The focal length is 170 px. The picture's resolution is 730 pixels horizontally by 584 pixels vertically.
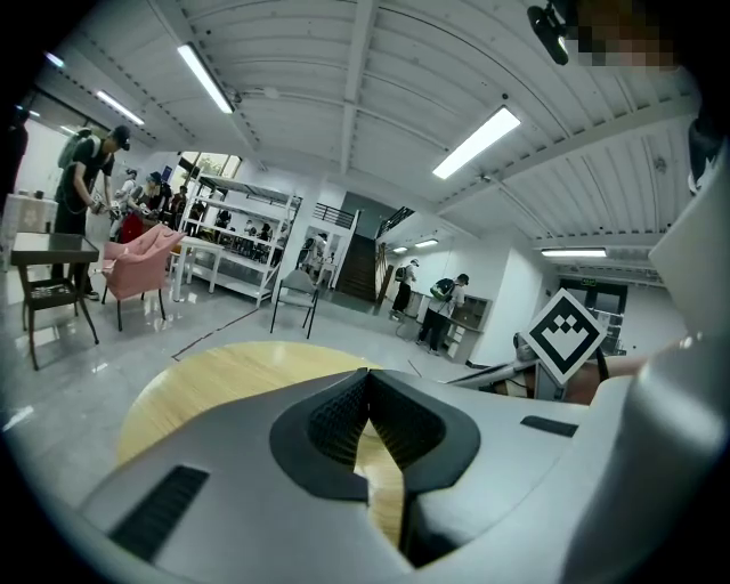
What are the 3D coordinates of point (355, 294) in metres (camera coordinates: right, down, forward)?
(-0.303, 0.085, 4.630)

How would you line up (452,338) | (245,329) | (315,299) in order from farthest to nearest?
(452,338) → (315,299) → (245,329)

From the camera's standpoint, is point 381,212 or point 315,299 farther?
point 381,212

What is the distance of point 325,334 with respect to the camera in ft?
8.32

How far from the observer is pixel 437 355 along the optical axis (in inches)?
125.12

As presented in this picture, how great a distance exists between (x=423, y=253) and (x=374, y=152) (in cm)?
349.2

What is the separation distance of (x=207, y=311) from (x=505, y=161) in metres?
4.24

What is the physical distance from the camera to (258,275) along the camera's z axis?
341.6cm

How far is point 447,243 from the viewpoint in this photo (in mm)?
4830

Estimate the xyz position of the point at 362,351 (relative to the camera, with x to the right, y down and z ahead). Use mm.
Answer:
(-62, 857, 2369)

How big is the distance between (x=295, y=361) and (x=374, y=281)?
4307 mm

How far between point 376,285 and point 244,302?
10.570ft

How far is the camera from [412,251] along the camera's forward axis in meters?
5.44

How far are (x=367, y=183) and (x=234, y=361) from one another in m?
3.68

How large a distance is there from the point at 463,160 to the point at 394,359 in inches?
107.60

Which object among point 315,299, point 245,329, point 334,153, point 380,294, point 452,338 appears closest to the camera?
point 245,329

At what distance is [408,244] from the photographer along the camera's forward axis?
5.04 meters

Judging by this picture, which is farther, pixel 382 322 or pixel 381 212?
pixel 381 212

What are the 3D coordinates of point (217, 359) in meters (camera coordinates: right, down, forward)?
(-0.329, 0.151, 0.295)

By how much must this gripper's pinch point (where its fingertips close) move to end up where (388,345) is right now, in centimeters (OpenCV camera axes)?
(38.0, 89.6, 285.7)

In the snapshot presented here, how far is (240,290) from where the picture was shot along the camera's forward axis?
8.241ft

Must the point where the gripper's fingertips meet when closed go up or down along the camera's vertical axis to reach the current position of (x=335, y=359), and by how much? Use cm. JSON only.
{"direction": "down", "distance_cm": 15.5}

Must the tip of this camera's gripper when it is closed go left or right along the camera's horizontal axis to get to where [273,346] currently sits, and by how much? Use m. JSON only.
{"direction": "left", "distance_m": 0.277}

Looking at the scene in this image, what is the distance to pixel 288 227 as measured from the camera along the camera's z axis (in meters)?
2.89

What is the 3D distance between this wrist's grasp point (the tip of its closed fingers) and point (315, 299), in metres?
2.28

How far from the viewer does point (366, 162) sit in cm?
273.6

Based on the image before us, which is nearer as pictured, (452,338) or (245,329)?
(245,329)
